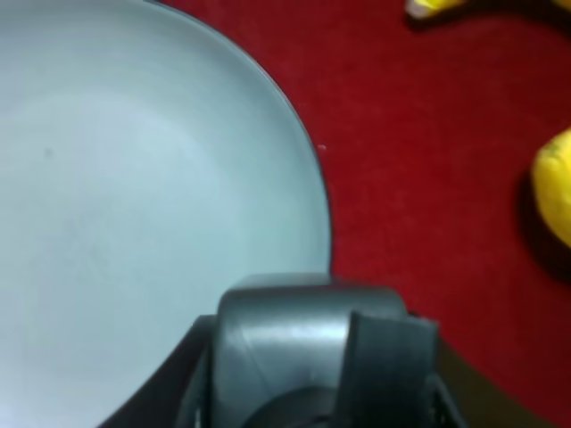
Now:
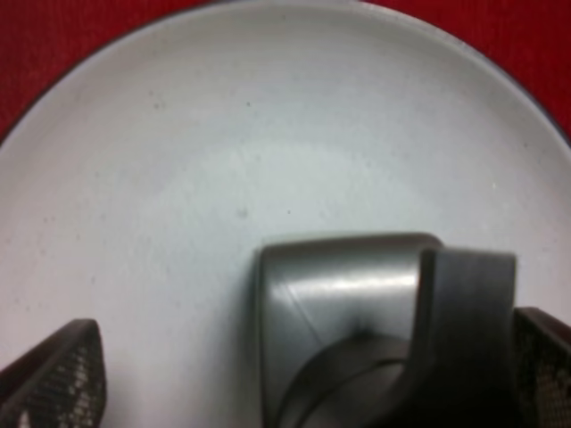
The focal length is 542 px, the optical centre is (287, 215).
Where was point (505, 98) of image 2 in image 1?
[222, 57]
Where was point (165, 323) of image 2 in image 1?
out of view
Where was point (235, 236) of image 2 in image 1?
[40, 172]
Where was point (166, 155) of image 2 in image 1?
out of view
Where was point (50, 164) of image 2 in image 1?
out of view
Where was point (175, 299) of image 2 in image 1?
out of view
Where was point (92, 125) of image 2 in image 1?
out of view
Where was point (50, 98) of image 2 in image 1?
out of view
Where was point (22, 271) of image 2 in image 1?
out of view
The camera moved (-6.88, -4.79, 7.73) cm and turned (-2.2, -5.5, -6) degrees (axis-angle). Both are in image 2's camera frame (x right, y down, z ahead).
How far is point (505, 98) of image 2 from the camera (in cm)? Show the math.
Match in image 1: (222, 57)
Lens distortion: small
With the camera's turn undone = (222, 57) rotated by (2.2, 5.5, 6) degrees = (292, 32)
Shift in x = 292 - 505 = -213 px
Pixels from centre = 292 - 287 = 5 px
Depth = (focal length · move right - pixels from centre · move ahead) / shift = (542 · (-6.88) - 5 · 7.73) / (-213) = (-3728.96 - 38.65) / (-213) = -3767.61 / (-213) = 17.7 cm
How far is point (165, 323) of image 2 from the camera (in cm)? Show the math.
Match in image 1: out of view, so can't triangulate
Estimated depth ≈ 18.4 cm
